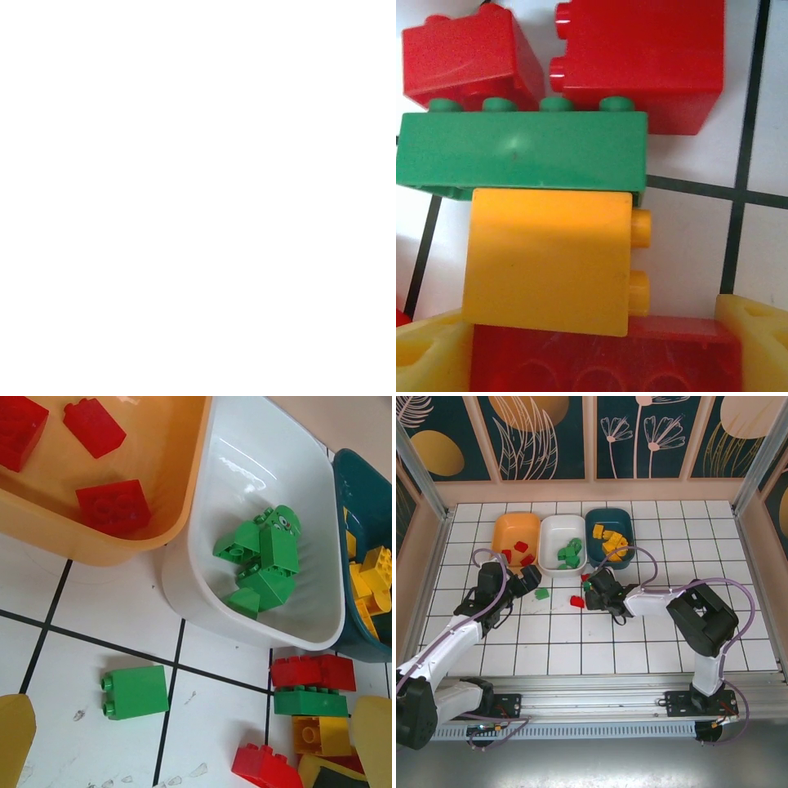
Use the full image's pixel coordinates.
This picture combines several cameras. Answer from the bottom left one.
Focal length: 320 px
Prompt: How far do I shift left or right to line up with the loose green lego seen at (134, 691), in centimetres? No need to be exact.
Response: Left: 4 cm.

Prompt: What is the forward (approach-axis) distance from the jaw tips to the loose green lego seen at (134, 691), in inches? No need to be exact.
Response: 4 in.

